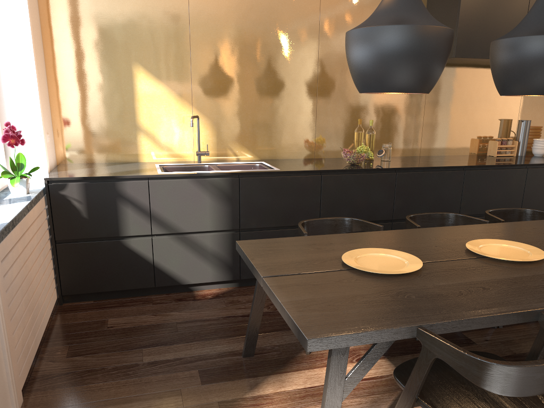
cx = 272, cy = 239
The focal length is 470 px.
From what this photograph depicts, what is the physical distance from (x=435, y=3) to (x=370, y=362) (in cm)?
355

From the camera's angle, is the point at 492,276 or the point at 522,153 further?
the point at 522,153

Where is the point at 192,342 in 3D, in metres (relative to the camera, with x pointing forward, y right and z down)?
(2.78, -0.47, 0.61)

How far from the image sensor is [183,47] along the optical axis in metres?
3.66

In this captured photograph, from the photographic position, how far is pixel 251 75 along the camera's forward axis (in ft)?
12.7

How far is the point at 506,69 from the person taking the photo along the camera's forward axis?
1.99m

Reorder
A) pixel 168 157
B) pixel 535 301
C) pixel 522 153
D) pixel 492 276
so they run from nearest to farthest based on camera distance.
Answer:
pixel 535 301
pixel 492 276
pixel 168 157
pixel 522 153

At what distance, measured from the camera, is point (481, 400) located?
5.30ft

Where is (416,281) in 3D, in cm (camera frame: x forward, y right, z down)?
(191, 59, 17)

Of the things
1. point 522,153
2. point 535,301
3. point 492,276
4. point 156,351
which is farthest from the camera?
point 522,153

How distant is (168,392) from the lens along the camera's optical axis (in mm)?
2299

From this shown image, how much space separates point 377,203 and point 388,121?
1018 millimetres

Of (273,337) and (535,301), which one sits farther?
(273,337)

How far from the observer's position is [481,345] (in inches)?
110

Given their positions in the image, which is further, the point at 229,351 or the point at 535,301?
the point at 229,351

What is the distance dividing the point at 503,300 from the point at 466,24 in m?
2.88

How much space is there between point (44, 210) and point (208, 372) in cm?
154

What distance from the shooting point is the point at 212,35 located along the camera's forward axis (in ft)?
12.1

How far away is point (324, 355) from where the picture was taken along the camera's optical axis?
2652mm

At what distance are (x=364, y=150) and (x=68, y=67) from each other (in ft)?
7.65

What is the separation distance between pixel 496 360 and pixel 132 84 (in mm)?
3260

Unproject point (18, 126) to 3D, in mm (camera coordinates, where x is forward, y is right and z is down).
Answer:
(3086, -1666, -740)

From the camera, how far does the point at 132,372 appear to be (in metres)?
2.47
